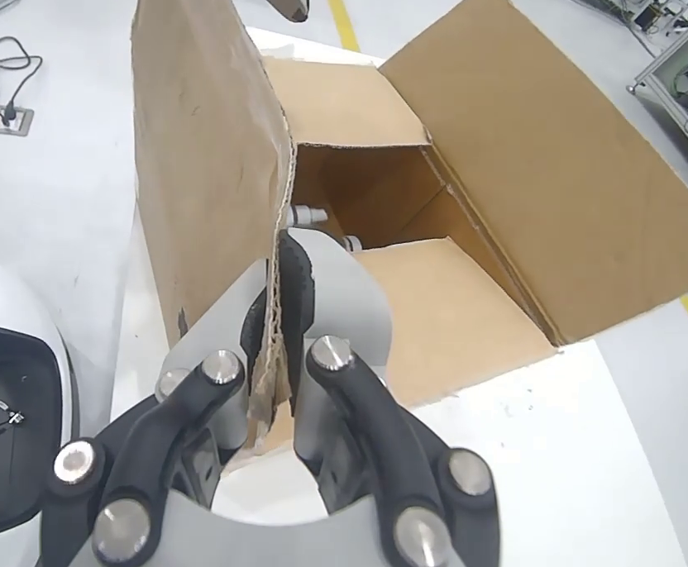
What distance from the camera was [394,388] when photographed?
0.233m

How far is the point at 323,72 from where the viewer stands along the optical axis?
35.5cm

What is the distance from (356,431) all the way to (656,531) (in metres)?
0.577

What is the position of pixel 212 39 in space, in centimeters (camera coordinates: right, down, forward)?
(-5.1, -9.5, 14.2)

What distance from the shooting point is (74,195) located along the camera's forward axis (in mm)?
915

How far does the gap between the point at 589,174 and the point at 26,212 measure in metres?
1.099

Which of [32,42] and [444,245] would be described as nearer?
[444,245]

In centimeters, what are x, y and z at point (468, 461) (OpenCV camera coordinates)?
(2.1, 3.1, 7.4)

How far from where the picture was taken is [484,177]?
1.109 ft

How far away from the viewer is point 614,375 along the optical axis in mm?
1556

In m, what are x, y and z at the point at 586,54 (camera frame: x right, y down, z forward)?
(1.948, -1.835, 3.266)

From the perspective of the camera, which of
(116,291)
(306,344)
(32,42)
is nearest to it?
(306,344)

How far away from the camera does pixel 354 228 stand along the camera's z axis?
462 mm

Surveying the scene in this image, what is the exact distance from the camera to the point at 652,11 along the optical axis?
429.2cm

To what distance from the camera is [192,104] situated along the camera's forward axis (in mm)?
161

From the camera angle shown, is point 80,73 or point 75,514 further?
point 80,73

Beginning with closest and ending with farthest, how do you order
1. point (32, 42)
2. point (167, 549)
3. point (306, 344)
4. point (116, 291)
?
point (167, 549) < point (306, 344) < point (116, 291) < point (32, 42)

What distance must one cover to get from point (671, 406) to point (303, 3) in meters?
1.983

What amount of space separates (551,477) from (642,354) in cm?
155.9

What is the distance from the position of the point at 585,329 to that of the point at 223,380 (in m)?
0.286

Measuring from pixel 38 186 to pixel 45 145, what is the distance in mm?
147

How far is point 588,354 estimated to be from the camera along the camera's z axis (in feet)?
1.831

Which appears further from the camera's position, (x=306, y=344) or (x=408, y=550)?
(x=306, y=344)
